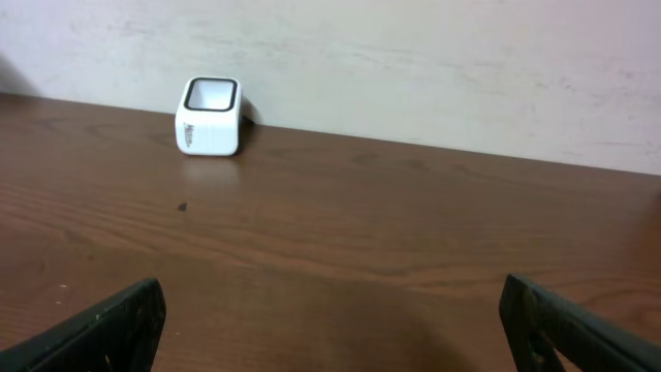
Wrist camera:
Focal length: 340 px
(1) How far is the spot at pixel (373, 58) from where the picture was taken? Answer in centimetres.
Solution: 52.2 cm
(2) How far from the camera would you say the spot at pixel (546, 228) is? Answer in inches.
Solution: 16.1 in
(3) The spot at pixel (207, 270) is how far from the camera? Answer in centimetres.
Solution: 31.2 cm
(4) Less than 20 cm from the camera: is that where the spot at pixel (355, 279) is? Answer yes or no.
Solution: no
